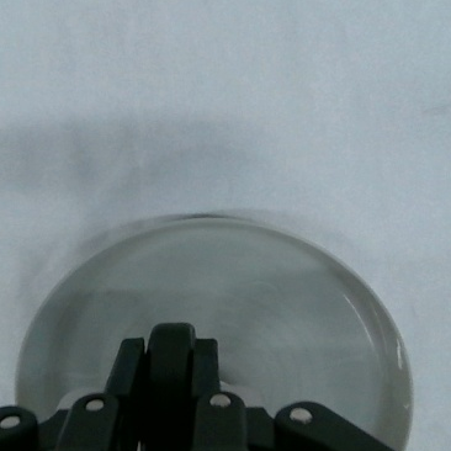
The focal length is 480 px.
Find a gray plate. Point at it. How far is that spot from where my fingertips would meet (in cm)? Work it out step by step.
Where the fingertips would meet: pixel (168, 365), depth ≈ 16.4 cm
Gray plate: pixel (302, 330), depth ≈ 22.3 cm
Forward = object depth - fingertip depth = 22.3 - 16.4 = 5.9 cm
Right of the fingertips ≈ 5.9 cm
Down from the fingertips ≈ 0.6 cm
Distance = √(forward² + right² + down²) = √(5.9² + 5.9² + 0.6²) = 8.4 cm
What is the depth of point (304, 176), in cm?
21.8
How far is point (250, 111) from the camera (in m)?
0.214
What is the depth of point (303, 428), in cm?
10.4
